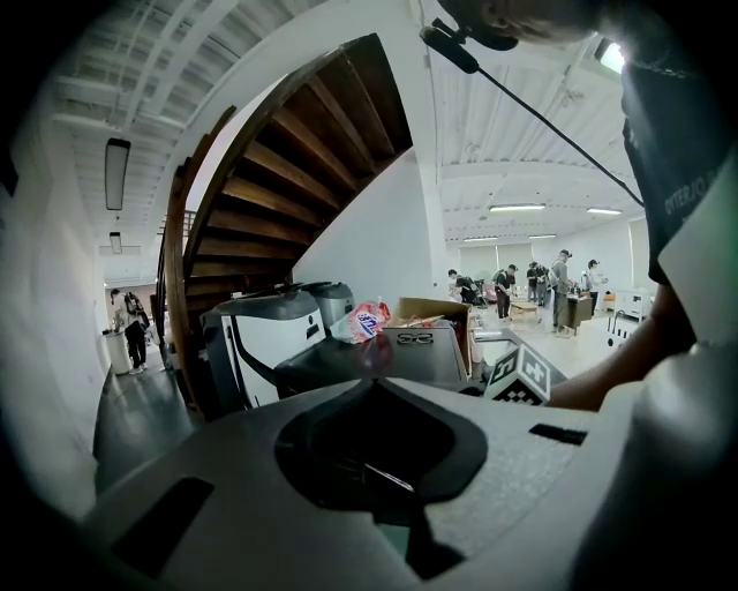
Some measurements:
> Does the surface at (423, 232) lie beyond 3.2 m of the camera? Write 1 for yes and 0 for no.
0
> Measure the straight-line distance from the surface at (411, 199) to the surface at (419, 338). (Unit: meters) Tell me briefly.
Estimated: 1.54 m.
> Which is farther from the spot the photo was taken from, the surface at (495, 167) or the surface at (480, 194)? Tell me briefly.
The surface at (480, 194) sits farther back.
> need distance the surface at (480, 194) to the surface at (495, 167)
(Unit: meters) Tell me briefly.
1.05 m or so.
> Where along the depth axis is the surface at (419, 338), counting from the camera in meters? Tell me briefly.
Approximately 0.71 m.
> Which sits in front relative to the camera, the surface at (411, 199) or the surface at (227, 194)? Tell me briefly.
The surface at (227, 194), it seems.
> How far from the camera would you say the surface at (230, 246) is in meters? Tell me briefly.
Roughly 1.27 m from the viewpoint.
